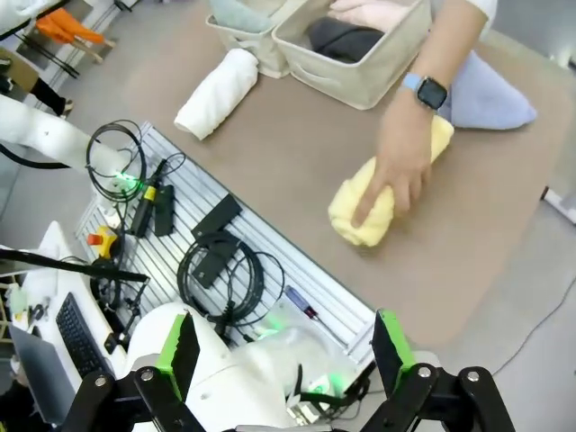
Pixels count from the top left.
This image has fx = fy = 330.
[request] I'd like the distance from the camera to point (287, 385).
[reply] Point (287, 385) sits about 466 mm away.
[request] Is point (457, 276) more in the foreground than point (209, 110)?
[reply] Yep.
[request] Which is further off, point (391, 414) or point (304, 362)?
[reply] That would be point (304, 362).
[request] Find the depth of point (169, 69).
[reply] Somewhere near 881 mm.
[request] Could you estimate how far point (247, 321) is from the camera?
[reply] About 734 mm.
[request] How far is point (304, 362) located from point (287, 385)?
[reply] I get 103 mm.
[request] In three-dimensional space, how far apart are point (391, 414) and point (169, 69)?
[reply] Estimated: 1036 mm.
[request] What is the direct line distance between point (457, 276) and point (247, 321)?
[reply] I get 474 mm.
